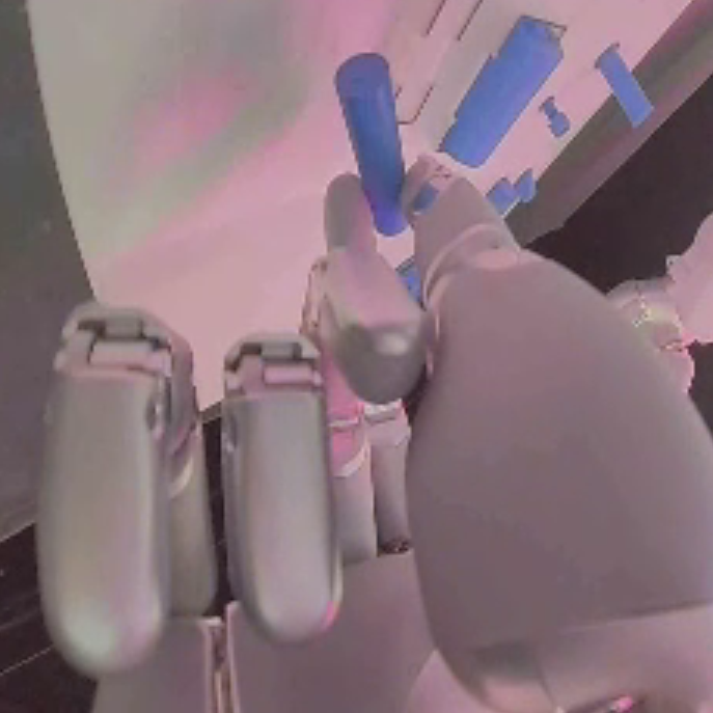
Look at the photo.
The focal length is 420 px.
Question: How far away from the viewer does the point at x=269, y=291 sit? Measure in cm. Leave out the unit.
Answer: 24.0

Question: What's the range from the camera to the point at x=185, y=113? Measure in cm. Leave out the unit.
Answer: 11.5

Question: Give the depth of the point at x=664, y=57 relative to the camera. Measure in cm. Leave out the unit.
Answer: 27.6

Question: What's the distance to the point at x=449, y=79 from the camera position? Measure in cm. Leave out the unit.
Answer: 14.6

Question: For the log: distance between the point at x=166, y=303 and the point at x=275, y=241? Measure in cm. Leave out the unit.
Answer: 5.7

Question: How far away does the point at x=642, y=194 sit from the point where this was shot? Measure in cm. Leave out the unit.
Answer: 59.6

Question: Can you tell how far the point at x=275, y=241 is from the camera? Measure in cm. Leave out the unit.
Answer: 20.3

